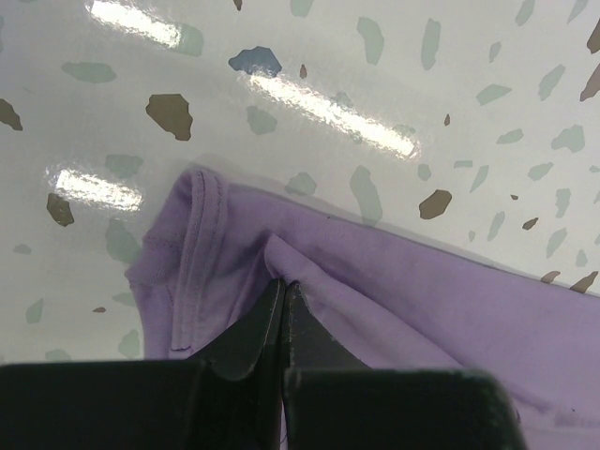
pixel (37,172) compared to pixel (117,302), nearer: pixel (37,172)
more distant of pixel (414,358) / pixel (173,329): pixel (414,358)
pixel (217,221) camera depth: 0.15 metres
